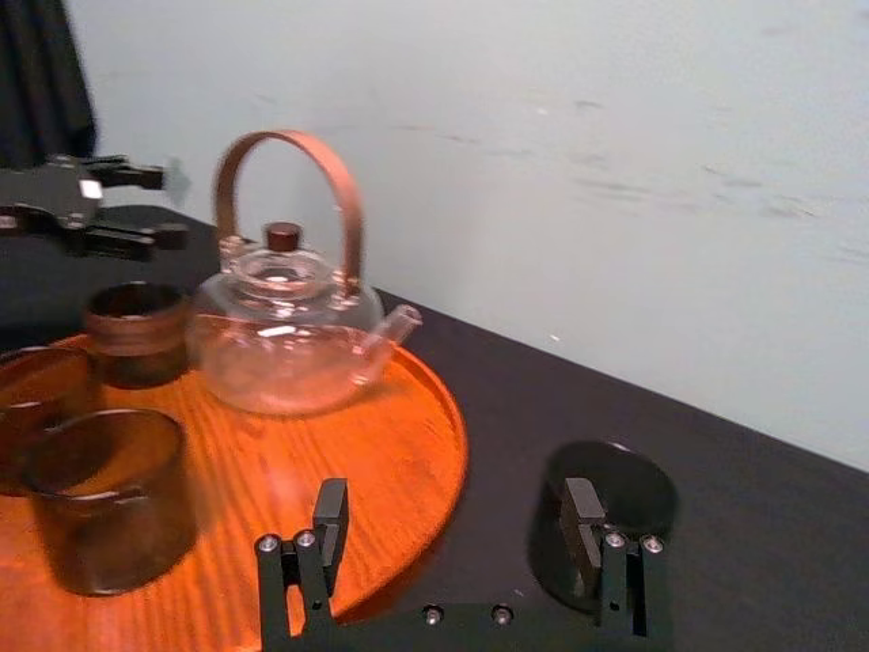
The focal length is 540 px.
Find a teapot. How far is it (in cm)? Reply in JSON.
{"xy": [288, 332], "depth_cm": 35.4}
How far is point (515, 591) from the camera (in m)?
0.27
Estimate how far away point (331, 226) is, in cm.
64.4
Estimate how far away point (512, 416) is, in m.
0.41
